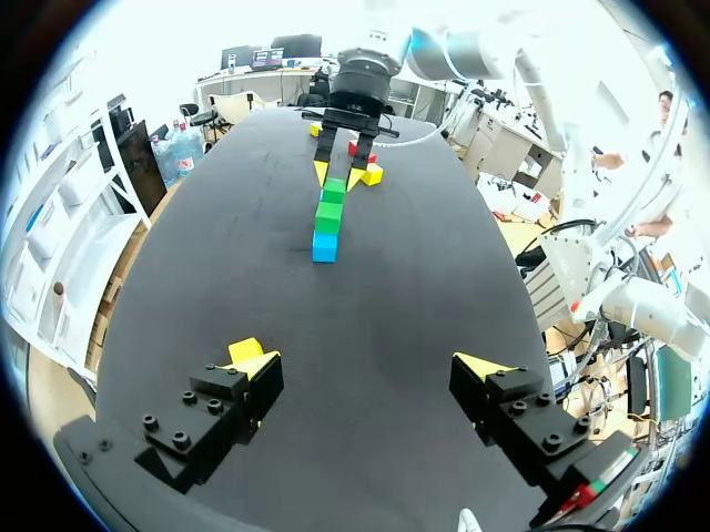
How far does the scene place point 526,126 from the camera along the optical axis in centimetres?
194.3

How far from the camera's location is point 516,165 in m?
1.66

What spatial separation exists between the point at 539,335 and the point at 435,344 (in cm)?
20.5

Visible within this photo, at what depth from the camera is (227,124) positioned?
1.70 m

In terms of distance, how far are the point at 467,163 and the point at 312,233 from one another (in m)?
2.18

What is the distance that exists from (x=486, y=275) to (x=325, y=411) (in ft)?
1.01

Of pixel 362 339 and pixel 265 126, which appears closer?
pixel 362 339

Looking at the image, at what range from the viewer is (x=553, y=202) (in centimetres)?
220.9

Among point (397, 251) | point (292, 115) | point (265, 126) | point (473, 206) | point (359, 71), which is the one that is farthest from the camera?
point (292, 115)

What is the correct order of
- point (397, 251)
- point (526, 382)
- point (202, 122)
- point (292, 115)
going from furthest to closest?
point (202, 122) > point (292, 115) > point (397, 251) > point (526, 382)

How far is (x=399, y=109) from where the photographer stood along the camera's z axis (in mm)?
2364

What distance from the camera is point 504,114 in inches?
63.10

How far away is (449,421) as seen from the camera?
0.700 ft

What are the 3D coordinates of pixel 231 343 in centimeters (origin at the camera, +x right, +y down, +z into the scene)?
(-15.3, 8.2, 22.6)

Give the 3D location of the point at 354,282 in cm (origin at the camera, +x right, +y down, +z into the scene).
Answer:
(-1.4, 1.4, 30.1)

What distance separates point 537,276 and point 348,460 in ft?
2.31

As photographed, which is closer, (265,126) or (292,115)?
(265,126)

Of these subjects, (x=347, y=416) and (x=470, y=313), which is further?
(x=470, y=313)

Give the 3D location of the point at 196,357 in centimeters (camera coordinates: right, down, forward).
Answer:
(-19.5, 9.9, 20.5)

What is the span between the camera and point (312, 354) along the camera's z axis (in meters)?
0.24

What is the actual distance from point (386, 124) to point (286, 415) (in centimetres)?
78.4

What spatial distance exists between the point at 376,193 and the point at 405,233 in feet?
0.34

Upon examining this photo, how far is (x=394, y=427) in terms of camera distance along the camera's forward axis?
20.6 centimetres
